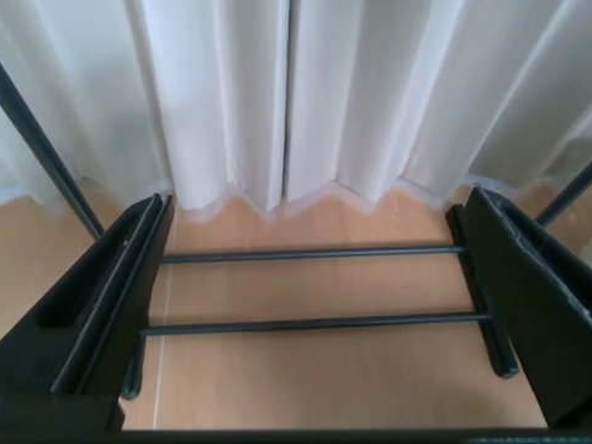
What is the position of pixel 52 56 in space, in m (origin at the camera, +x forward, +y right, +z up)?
(0.621, -0.384, 0.262)

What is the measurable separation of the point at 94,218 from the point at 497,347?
0.800 meters

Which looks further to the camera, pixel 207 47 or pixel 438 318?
pixel 438 318

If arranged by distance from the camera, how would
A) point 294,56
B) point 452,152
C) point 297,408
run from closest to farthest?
point 294,56
point 297,408
point 452,152

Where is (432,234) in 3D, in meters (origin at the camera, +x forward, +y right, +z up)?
(1.003, 0.337, -0.032)

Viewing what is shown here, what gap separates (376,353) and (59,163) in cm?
67.3

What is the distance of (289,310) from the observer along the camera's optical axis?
0.878 meters

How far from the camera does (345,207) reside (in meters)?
1.042

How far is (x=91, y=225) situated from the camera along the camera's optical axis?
618mm

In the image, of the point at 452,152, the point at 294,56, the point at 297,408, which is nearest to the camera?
the point at 294,56

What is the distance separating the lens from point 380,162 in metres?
0.899

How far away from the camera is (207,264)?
932mm

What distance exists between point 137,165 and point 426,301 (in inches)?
27.96

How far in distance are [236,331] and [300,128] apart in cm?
43.7

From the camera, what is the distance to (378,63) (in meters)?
0.714

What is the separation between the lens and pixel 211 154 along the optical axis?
2.841ft

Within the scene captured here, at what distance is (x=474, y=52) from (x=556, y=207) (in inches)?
12.19

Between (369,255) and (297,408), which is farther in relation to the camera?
(369,255)

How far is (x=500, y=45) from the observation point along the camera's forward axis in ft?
2.272

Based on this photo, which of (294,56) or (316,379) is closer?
(294,56)

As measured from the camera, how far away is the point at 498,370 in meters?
0.814

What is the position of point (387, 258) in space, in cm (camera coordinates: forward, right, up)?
(95.9, 21.7, -8.6)

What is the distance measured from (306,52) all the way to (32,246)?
0.783 m
